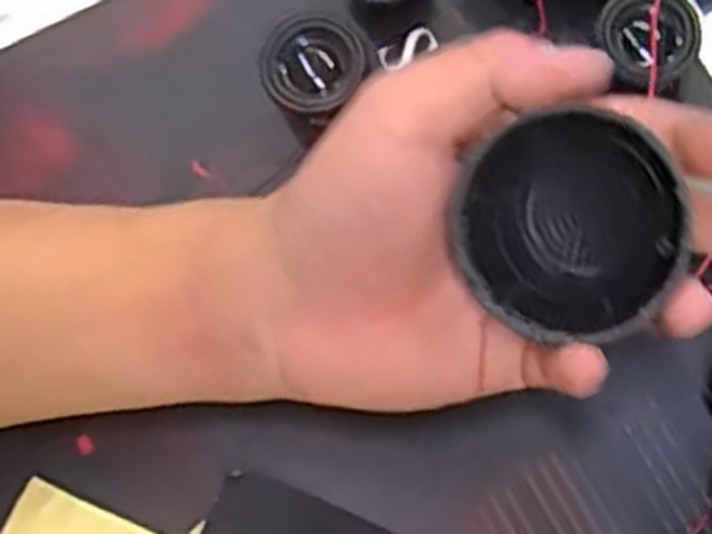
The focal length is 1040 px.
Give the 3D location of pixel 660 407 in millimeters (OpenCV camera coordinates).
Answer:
(102, 47, 334)

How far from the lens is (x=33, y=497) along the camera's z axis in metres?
0.352

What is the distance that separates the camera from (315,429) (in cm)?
34.9

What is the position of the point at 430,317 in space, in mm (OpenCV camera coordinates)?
(21, 14, 288)

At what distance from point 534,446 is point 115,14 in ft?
0.727

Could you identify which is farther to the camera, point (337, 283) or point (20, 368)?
point (20, 368)

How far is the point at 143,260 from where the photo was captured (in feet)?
1.013

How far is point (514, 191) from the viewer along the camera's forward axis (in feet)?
0.934

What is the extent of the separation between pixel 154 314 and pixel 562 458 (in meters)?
0.140

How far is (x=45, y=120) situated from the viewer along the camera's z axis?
0.404 m

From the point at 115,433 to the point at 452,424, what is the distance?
114mm

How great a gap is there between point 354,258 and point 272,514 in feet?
0.348

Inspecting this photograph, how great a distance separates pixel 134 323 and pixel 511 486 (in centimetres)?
13.2

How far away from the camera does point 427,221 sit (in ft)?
0.907

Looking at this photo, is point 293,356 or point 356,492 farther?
point 356,492

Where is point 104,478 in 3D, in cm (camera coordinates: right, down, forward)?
(-8.2, 7.1, 35.4)

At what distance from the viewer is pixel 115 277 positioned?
30.9 centimetres

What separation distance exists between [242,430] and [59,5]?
0.175 metres

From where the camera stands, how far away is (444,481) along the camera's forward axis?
34.1 centimetres

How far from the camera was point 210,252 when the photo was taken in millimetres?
302
